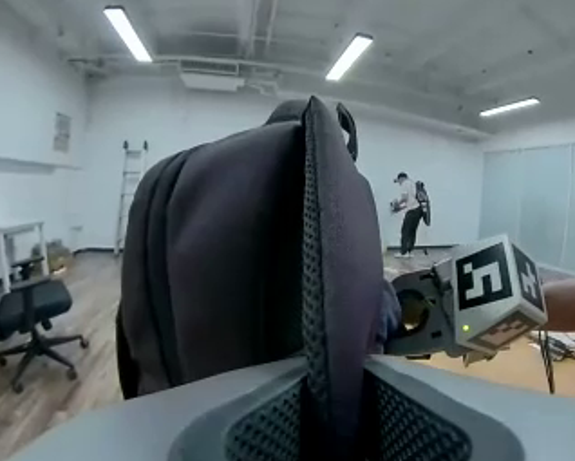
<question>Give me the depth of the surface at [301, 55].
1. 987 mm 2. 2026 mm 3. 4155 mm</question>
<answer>3. 4155 mm</answer>
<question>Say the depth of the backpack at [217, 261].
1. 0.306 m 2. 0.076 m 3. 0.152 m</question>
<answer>3. 0.152 m</answer>
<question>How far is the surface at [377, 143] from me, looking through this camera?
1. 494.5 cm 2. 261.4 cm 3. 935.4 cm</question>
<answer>1. 494.5 cm</answer>
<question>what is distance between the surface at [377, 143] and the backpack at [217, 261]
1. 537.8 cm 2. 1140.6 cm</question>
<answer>1. 537.8 cm</answer>
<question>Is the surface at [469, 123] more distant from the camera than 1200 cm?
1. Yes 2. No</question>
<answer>2. No</answer>
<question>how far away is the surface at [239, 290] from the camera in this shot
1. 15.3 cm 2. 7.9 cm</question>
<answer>1. 15.3 cm</answer>
